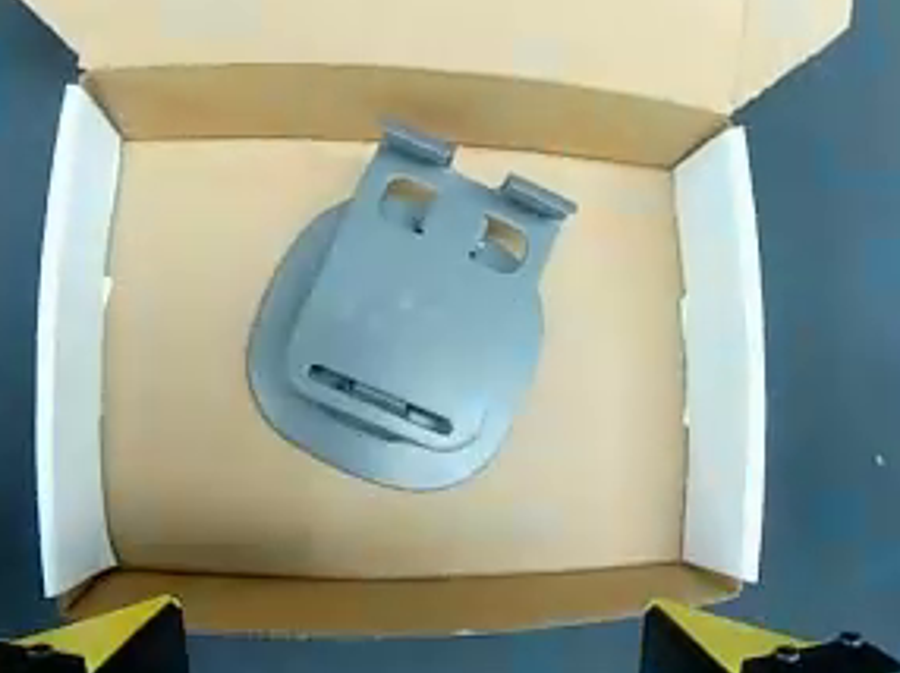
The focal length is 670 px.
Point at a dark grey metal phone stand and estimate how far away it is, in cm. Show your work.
Pixel: (401, 319)
Opposite edges: (338, 468), (470, 179)
Size in pixels = sqrt((470 - 338)^2 + (468 - 179)^2) = 318 px
Physical size ≈ 9.0 cm
Depth = focal length * physical size / size in pixels = 670 * 9.0 / 318 = 19.0 cm
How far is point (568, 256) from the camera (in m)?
0.203
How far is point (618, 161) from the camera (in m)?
0.205
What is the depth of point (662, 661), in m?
0.094
